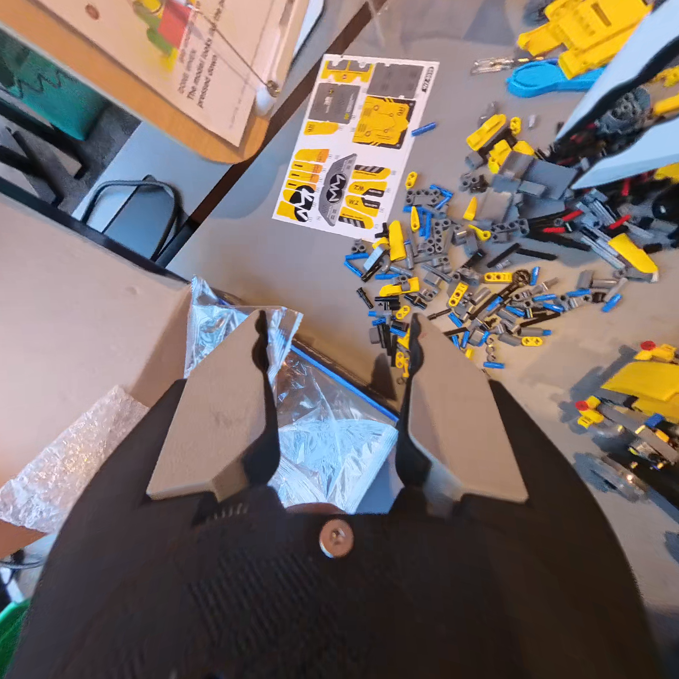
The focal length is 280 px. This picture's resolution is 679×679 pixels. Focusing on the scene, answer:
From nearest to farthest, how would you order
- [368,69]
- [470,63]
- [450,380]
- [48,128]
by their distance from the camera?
[450,380] → [470,63] → [368,69] → [48,128]

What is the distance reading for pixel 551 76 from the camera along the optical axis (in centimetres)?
25.3

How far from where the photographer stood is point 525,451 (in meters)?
0.069

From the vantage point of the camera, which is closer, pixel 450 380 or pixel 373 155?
pixel 450 380

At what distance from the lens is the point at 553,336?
0.822 feet

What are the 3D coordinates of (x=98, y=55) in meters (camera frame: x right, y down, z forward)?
(-0.157, -0.185, 0.186)

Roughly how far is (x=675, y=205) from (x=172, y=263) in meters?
0.489

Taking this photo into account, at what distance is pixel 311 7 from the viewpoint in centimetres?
32.0

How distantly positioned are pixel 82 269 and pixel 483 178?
1.267ft

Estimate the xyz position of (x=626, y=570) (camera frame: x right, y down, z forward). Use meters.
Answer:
(0.050, 0.040, 0.049)

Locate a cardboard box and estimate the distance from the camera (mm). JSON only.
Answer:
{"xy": [73, 312], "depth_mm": 274}

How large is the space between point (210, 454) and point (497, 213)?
0.987ft

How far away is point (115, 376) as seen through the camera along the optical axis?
0.289m

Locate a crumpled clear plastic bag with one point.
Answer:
(323, 422)

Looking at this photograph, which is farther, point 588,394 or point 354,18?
point 354,18

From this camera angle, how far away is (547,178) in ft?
0.812

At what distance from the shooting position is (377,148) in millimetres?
299

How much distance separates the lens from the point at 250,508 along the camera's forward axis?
0.058 m

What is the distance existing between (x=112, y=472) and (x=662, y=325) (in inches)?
14.06
